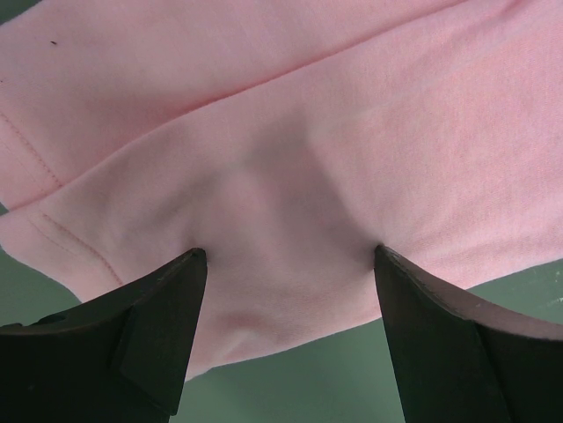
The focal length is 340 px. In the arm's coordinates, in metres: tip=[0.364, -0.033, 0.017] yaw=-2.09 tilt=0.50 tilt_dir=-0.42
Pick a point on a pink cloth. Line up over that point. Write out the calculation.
Pink cloth: at (282, 137)
Spot straight below the gripper: (288, 256)
Gap right in the picture ≈ -0.001 m
Gap up in the picture ≈ 0.052 m
Picture right, in the arm's axes = (cos(yaw), sin(yaw)) = (cos(-2.09), sin(-2.09)) = (-0.496, -0.868)
Picture up, in the arm's axes = (-sin(yaw), cos(yaw)) = (0.868, -0.496)
Move = gap right · picture right + gap up · picture up = -0.001 · (-0.496, -0.868) + 0.052 · (0.868, -0.496) = (0.046, -0.025) m
New position = tip + move = (0.364, -0.033) + (0.046, -0.025) = (0.410, -0.058) m
Distance to move = √(0.046² + (-0.025)²) = 0.052 m
Lined up to begin with (within 0.02 m)? 0.052 ≥ 0.02, so no
